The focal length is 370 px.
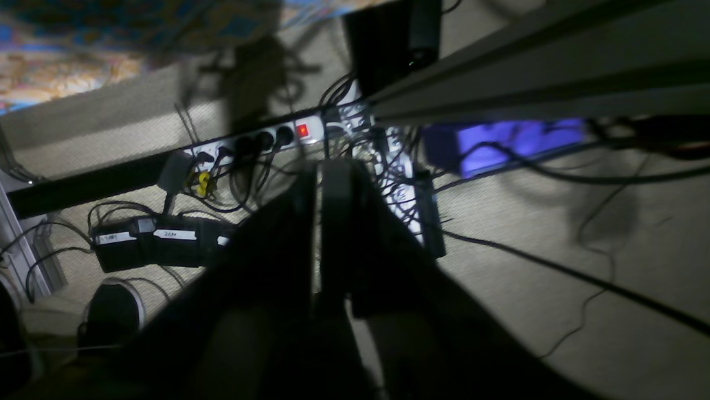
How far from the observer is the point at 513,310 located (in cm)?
102.9

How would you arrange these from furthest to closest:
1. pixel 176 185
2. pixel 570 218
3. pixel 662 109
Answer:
pixel 570 218 → pixel 176 185 → pixel 662 109

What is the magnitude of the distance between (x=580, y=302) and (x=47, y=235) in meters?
1.339

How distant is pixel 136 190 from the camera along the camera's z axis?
2.615 ft

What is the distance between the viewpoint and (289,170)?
79.6cm

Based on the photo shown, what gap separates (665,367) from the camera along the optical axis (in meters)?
1.107

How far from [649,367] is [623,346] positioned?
11.4 centimetres

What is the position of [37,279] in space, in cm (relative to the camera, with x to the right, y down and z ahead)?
(-71.4, 17.9, 78.9)

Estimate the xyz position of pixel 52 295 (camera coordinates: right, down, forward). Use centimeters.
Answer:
(-70.7, 22.2, 82.2)

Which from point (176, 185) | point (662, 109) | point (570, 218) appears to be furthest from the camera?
point (570, 218)

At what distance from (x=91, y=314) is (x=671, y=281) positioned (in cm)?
149.7

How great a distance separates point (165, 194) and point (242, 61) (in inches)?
12.96

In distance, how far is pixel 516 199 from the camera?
97.0cm

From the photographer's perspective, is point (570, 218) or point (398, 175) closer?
point (398, 175)

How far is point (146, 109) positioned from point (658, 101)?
2.837 ft

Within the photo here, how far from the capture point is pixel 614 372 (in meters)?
1.095

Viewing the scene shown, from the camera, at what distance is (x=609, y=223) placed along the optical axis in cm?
100.5

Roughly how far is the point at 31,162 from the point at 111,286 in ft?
1.080

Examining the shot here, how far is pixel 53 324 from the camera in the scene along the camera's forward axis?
842 millimetres

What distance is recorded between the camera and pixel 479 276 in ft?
3.286

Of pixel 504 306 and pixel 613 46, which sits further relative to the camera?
pixel 504 306

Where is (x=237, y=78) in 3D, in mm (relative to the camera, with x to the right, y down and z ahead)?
(-253, -260, 791)

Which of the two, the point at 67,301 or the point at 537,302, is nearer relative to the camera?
the point at 67,301
